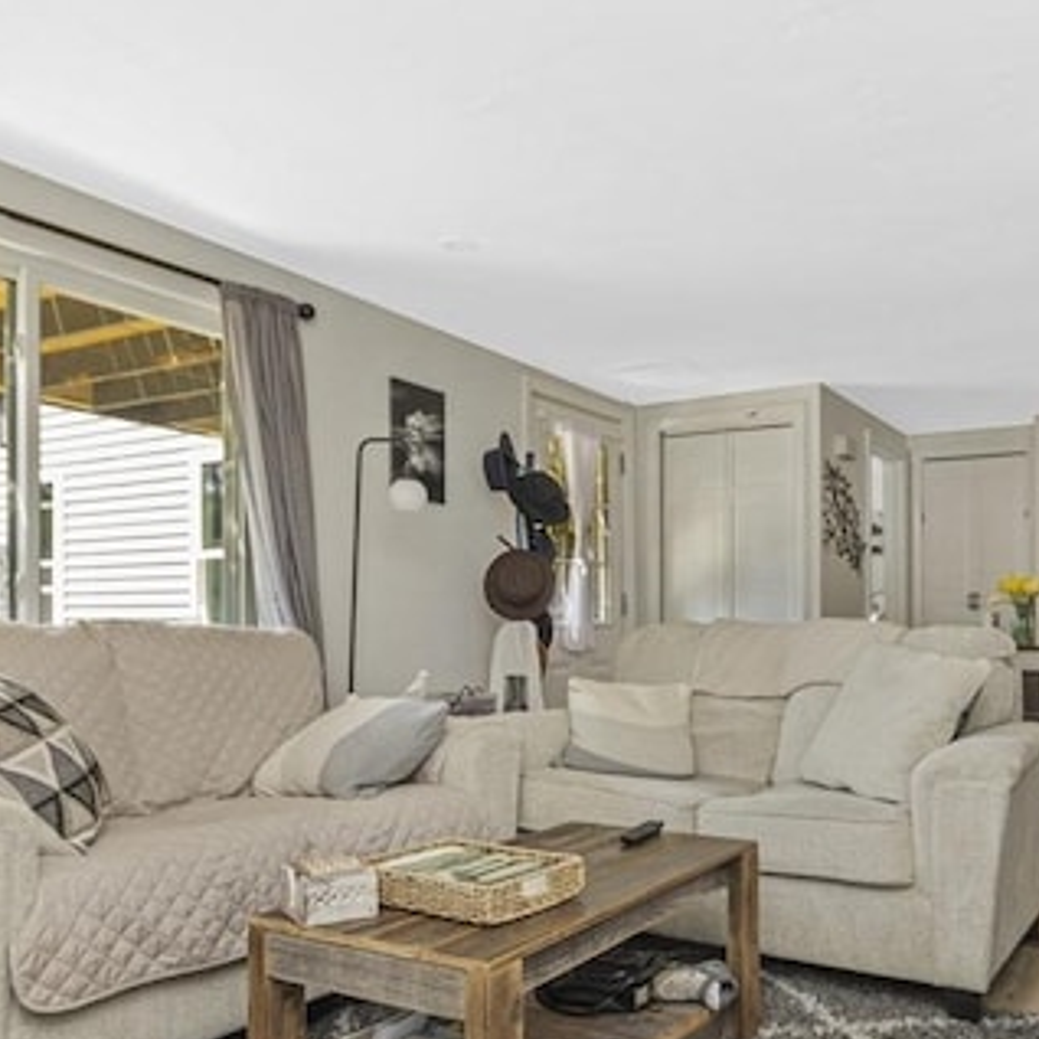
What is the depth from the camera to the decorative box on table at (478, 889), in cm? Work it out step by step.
Opposite edges: (377, 884), (585, 884)
Real size across the view ≈ 37.0 cm
Size in the image = 585 − 377 = 208 px
Focal length ≈ 1080 px
Distance = focal length × real size / size in the image = 1080 × 37.0 / 208 = 192.1 cm
